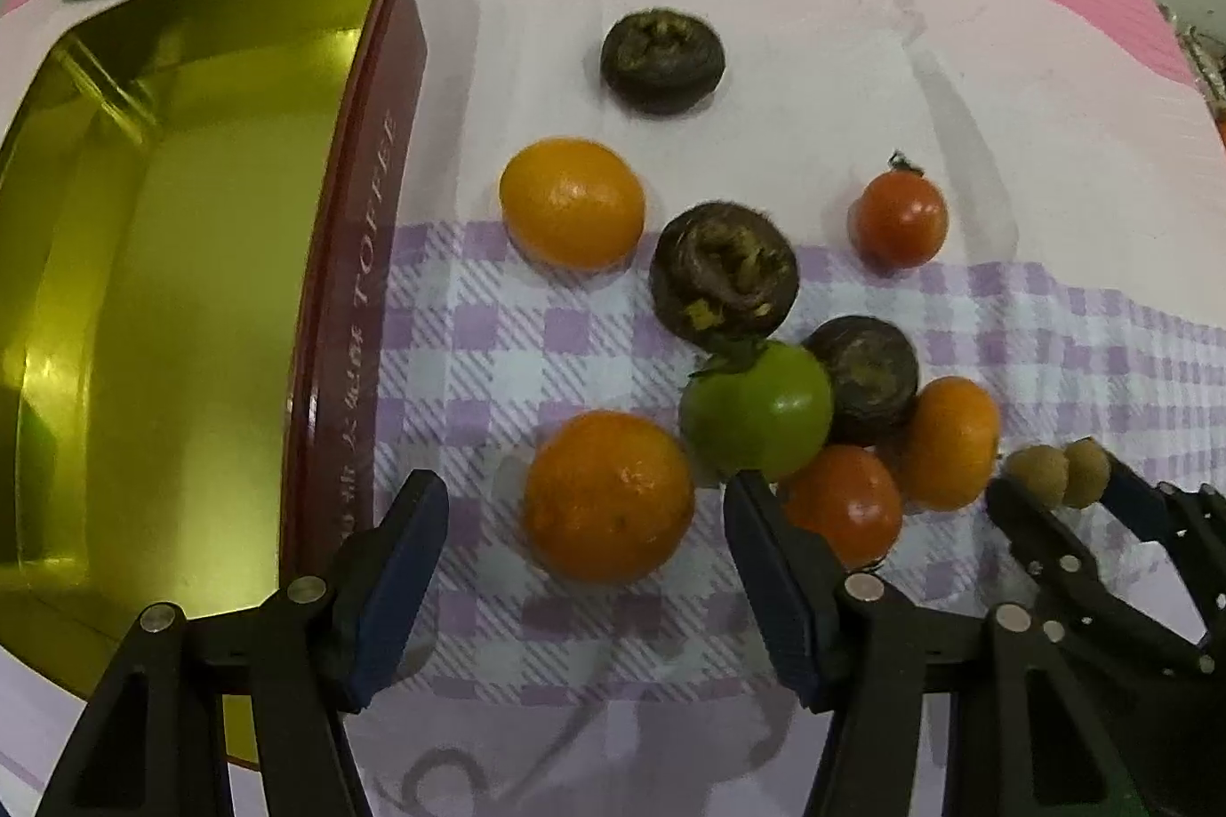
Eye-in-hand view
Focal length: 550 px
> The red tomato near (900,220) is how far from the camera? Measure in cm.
14.7 cm.
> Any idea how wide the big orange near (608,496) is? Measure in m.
Close to 0.039 m.
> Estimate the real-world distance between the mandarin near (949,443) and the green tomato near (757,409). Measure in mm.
I get 59 mm.
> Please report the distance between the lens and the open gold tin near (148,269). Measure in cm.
Close to 15.1 cm.
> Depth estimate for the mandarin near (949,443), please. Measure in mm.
Roughly 122 mm.
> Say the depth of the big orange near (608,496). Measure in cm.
Approximately 11.4 cm.
